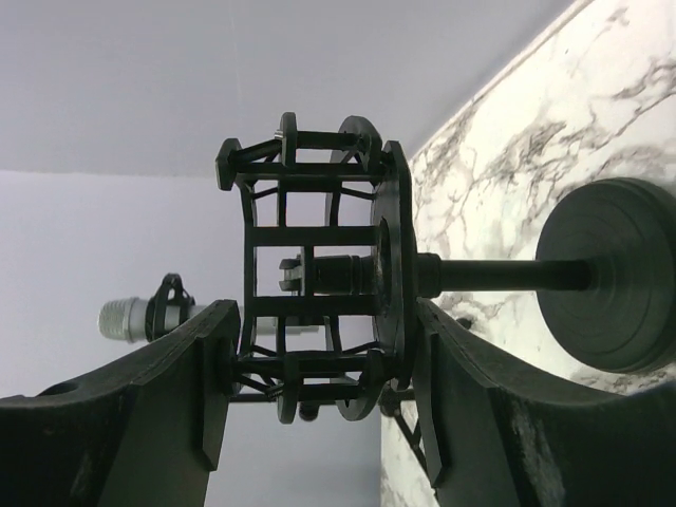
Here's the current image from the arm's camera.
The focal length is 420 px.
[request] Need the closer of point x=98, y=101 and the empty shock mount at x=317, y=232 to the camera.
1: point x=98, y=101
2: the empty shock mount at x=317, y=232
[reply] 2: the empty shock mount at x=317, y=232
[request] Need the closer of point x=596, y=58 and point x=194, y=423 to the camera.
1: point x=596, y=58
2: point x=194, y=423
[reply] 2: point x=194, y=423
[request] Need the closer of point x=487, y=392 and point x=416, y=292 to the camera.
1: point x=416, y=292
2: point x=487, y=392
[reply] 2: point x=487, y=392
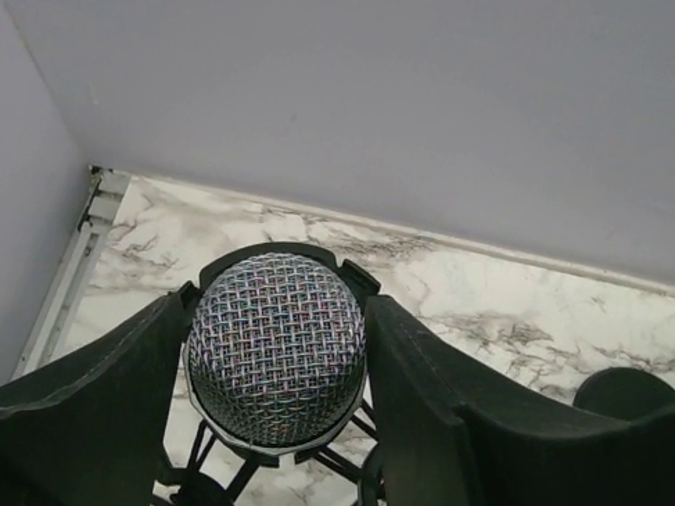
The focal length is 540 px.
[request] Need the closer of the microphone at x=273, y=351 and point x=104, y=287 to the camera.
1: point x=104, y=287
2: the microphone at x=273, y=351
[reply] 2: the microphone at x=273, y=351
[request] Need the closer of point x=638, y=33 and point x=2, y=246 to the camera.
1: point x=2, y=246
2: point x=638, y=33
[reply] 2: point x=638, y=33
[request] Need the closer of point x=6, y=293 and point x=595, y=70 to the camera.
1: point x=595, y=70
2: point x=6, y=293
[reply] 1: point x=595, y=70
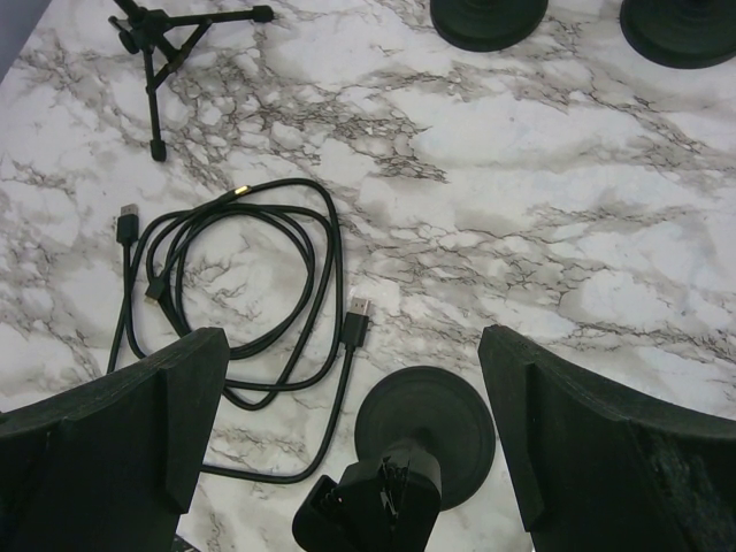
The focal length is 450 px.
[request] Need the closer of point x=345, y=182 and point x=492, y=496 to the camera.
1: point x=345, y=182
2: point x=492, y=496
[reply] 2: point x=492, y=496
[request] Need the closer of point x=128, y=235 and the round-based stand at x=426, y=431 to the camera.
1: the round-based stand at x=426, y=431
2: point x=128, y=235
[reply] 1: the round-based stand at x=426, y=431
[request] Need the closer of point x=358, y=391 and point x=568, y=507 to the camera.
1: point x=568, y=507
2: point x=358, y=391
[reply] 1: point x=568, y=507
